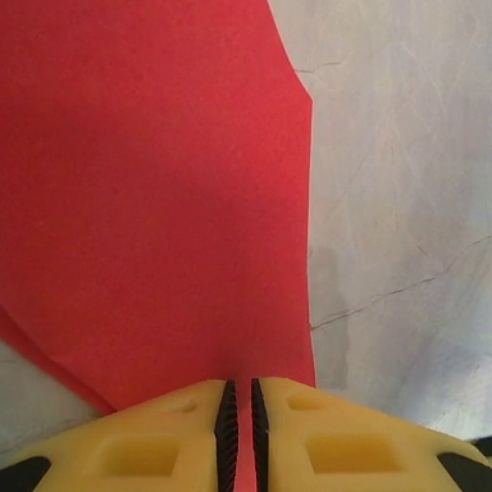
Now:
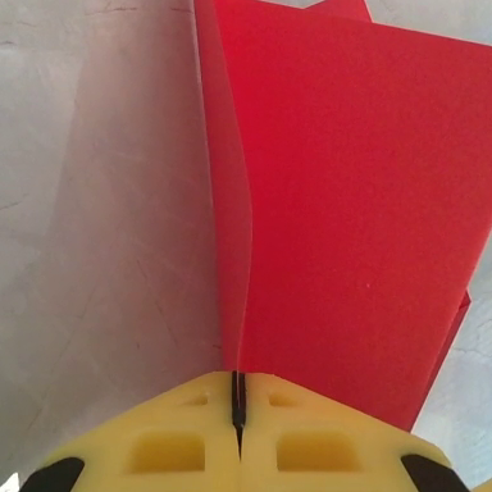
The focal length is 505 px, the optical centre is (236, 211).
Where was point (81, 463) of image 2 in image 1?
on the gripper
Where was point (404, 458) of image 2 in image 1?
on the gripper
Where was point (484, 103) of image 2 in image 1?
out of view
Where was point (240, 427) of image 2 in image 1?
on the gripper
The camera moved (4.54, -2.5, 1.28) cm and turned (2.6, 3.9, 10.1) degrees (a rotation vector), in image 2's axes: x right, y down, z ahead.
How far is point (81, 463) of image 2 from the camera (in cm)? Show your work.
Same point in image 1: it moves with the camera, so can't triangulate
Depth by eye ≈ 6.1 cm
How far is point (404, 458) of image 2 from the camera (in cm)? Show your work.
Same point in image 1: it moves with the camera, so can't triangulate
Depth by eye ≈ 6.1 cm
